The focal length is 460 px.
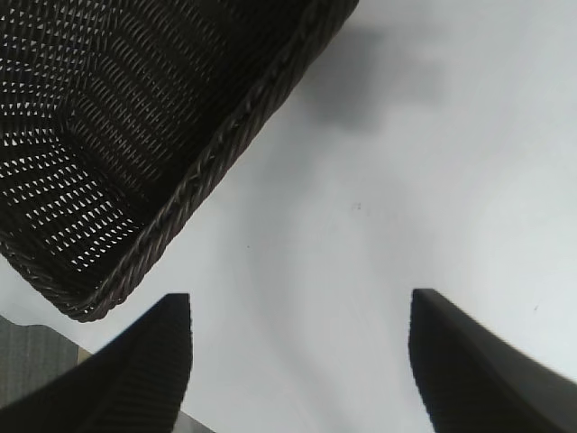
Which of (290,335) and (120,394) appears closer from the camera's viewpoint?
(120,394)

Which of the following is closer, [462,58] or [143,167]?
[462,58]

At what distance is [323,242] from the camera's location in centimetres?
31.3

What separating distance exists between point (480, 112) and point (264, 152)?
0.138 meters

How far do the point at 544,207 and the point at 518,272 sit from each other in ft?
0.134

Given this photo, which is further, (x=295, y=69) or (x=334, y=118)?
(x=334, y=118)

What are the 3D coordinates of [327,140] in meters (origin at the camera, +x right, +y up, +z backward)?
(0.023, 0.043, -0.301)

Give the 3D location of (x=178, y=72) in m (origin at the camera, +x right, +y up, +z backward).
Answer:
(-0.081, 0.095, -0.331)

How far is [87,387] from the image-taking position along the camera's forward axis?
76mm

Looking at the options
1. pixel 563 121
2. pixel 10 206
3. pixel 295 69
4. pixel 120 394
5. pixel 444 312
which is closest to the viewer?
pixel 120 394

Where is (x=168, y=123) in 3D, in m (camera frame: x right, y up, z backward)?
(-0.090, 0.061, -0.339)

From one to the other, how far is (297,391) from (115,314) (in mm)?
169

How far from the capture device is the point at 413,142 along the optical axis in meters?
0.282

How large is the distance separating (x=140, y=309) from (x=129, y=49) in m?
0.205

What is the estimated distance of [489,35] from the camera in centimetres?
25.8

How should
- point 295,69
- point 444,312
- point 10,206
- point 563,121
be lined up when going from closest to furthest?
1. point 444,312
2. point 295,69
3. point 563,121
4. point 10,206

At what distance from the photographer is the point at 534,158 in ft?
0.851

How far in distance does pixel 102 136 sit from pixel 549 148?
0.986ft

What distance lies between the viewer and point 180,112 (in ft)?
1.094

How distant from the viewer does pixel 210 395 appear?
375 mm

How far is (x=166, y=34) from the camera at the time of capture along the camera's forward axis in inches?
12.86

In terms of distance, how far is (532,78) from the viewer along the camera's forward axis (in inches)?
9.98

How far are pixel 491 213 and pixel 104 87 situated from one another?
27.9 centimetres
